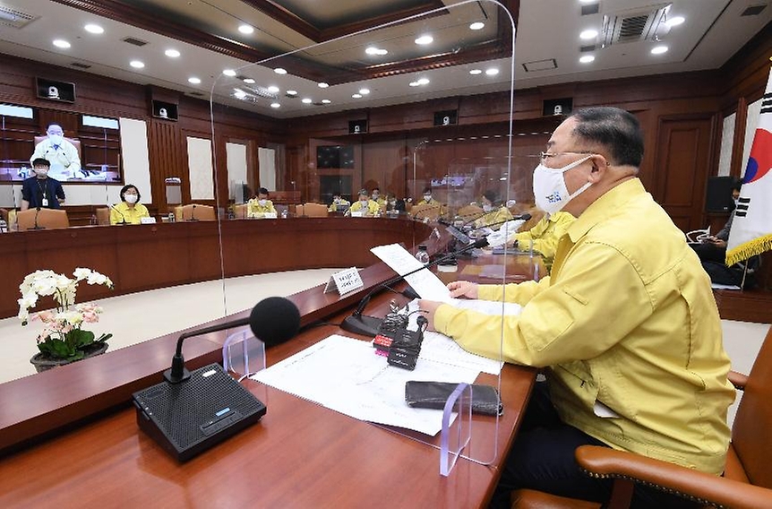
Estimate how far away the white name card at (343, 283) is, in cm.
148.9
